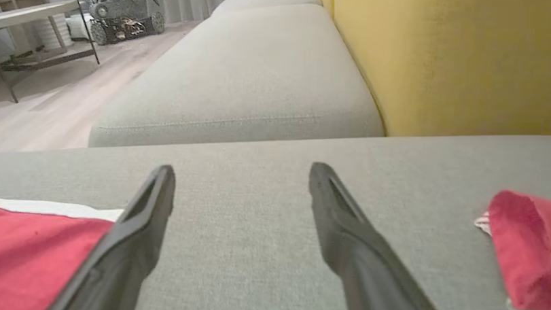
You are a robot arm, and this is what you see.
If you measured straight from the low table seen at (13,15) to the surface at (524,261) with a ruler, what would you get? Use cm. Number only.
247.7
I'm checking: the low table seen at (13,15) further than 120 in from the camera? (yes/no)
no
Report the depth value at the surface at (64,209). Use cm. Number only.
25.4
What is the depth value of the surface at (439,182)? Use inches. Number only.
12.7
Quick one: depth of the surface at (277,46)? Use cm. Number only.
83.4
